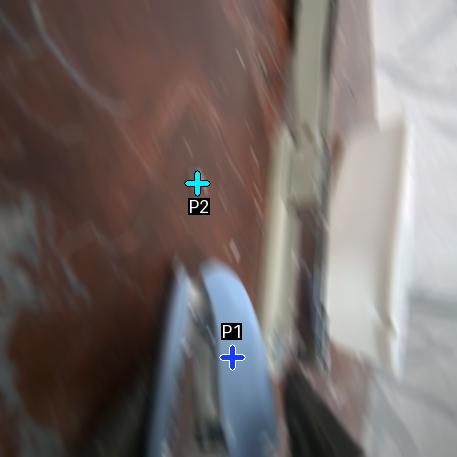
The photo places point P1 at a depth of 0.08 metres.
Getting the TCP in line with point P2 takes 0.01 metres left and 0.05 metres up.
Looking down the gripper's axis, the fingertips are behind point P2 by 0.05 metres.
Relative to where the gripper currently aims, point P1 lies 0.01 metres right and 0.02 metres up.
